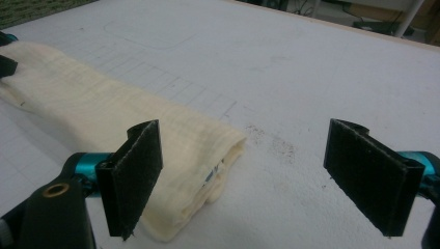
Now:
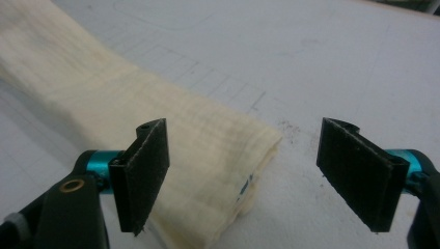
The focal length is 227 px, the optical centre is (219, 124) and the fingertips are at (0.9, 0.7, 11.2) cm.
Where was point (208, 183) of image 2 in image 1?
[181, 174]
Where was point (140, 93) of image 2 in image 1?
[127, 103]
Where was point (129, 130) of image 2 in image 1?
[116, 134]
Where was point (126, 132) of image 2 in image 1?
[113, 135]
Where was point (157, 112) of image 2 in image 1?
[140, 118]
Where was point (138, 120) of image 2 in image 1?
[125, 125]
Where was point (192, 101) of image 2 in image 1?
[171, 109]
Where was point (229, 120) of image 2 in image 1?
[202, 124]
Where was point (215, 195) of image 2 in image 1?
[185, 182]
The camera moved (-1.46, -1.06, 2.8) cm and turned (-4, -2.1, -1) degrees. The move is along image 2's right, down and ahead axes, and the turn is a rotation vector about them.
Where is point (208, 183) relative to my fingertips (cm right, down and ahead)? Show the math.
Same point in image 1: (181, 174)
Lens distortion: small
Without the rotation = (181, 174) rotated by (4, 2.1, 1) degrees = (189, 157)
Parallax in y = 157 - 183 = -26 px
Pixels from centre = 157 - 124 = 33 px
Depth = (focal length * move down - pixels from centre * move ahead) / parallax = (227 * (-1.06) - 33 * 2.8) / (-26) = (-240.62 - 92.4) / (-26) = -333.02 / (-26) = 12.8 cm
Right of the camera = (x - centre x) * depth / focal length = (208 - 219) * 12.8 / 227 = -0.6 cm
Down from the camera = (y - centre y) * depth / focal length = (183 - 124) * 12.8 / 227 = 3.3 cm
From the fingertips = (right, down, depth) - fingertips = (-0.6, 3.3, 12.8) - (0.9, 0.7, 11.2) = (-1.5, 2.6, 1.6) cm
Would closing now pinch that exact spot? no
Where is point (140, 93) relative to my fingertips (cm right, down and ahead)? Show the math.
Same point in image 1: (127, 103)
Lens distortion: small
Without the rotation = (127, 103) rotated by (4, 2.1, 1) degrees = (136, 86)
Parallax in y = 86 - 93 = -7 px, too small to triangulate
Estimated depth ~ 17.8 cm
Right of the camera = (x - centre x) * depth / focal length = (140 - 219) * 17.8 / 227 = -6.2 cm
Down from the camera = (y - centre y) * depth / focal length = (93 - 124) * 17.8 / 227 = -2.4 cm
From the fingertips = (right, down, depth) - fingertips = (-6.2, -2.4, 17.8) - (0.9, 0.7, 11.2) = (-7.1, -3.1, 6.6) cm
Would closing now pinch that exact spot? no
